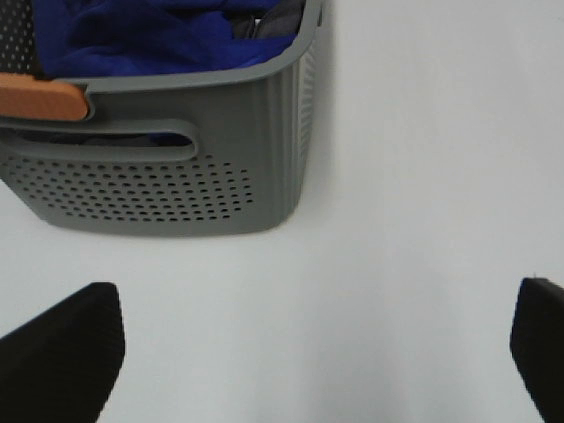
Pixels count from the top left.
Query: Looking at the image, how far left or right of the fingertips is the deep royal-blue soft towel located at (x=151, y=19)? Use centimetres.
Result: Approximately 12.8 cm left.
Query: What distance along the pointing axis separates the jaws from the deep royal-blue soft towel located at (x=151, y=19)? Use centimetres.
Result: That'd be 31.7 cm.
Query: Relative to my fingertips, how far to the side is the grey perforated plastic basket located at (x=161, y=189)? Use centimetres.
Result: 10.8 cm left, roughly.
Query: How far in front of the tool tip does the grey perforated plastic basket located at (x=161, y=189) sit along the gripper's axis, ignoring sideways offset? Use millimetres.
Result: It's 226 mm.
